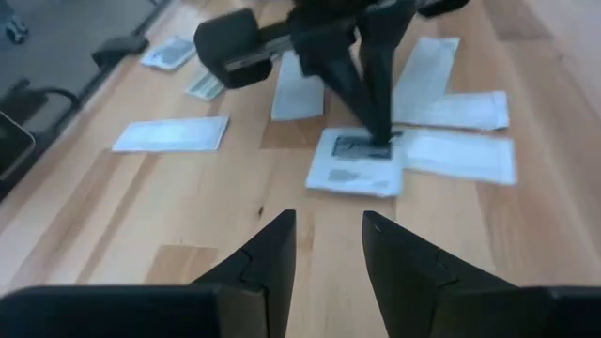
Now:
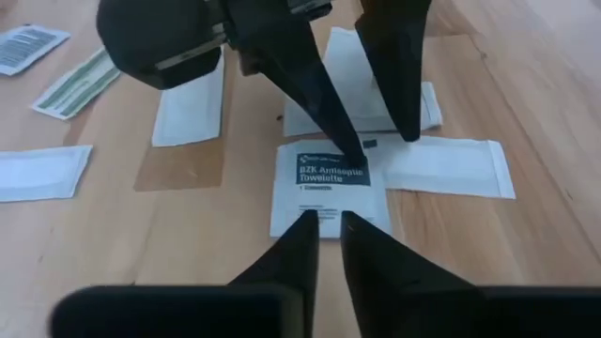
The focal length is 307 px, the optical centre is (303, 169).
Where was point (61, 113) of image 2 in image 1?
[205, 95]
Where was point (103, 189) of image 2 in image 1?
[237, 146]
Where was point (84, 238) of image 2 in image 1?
[226, 177]
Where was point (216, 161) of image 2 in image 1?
[321, 131]
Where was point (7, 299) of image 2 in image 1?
[180, 209]
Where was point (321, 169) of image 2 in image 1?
moved
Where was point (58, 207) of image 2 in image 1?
[207, 156]
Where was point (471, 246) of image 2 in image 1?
[537, 203]
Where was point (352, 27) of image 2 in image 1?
[434, 34]
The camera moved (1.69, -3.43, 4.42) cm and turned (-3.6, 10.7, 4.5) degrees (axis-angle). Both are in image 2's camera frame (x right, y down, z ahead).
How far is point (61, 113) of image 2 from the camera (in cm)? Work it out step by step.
In image 1: (205, 95)
Lens distortion: small
Corrected for the turn = (205, 95) rotated by (3.6, -10.7, -4.5) degrees = (127, 78)
Parallax in x = 127 - 61 = 66 px
Pixels from centre = 127 - 303 = -176 px
Depth = (focal length × move right - pixels from centre × move ahead) / parallax = (307 × 1.69 - (-176) × 4.42) / 66 = (518.83 - (-777.92)) / 66 = 1296.75 / 66 = 19.6 cm
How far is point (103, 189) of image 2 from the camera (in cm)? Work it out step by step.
In image 1: (237, 146)
Lens distortion: small
Corrected for the turn = (237, 146) rotated by (3.6, -10.7, -4.5) degrees = (171, 132)
Parallax in x = 171 - 103 = 68 px
Pixels from centre = 171 - 303 = -132 px
Depth = (focal length × move right - pixels from centre × move ahead) / parallax = (307 × 1.69 - (-132) × 4.42) / 68 = (518.83 - (-583.44)) / 68 = 1102.27 / 68 = 16.2 cm
